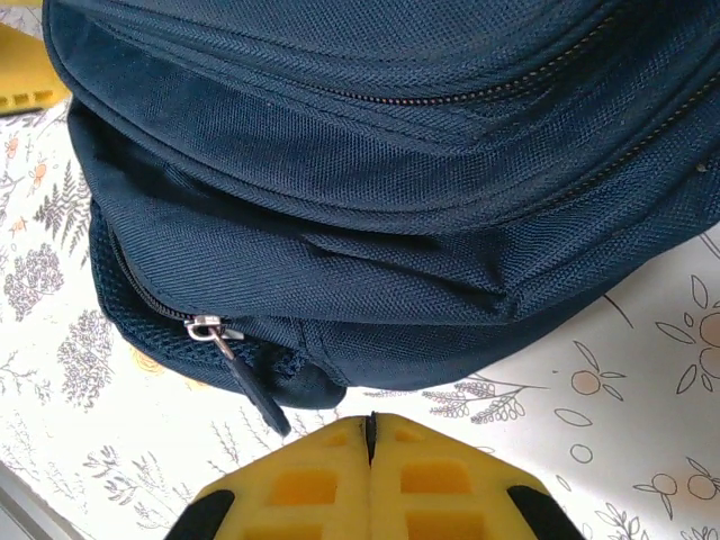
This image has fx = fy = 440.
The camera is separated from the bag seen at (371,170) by 0.104 meters.
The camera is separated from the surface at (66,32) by 0.170 meters.
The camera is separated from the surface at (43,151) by 0.334 meters.
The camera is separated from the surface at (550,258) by 0.104 meters.
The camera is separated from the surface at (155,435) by 0.228 meters.
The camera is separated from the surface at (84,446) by 0.253 meters.
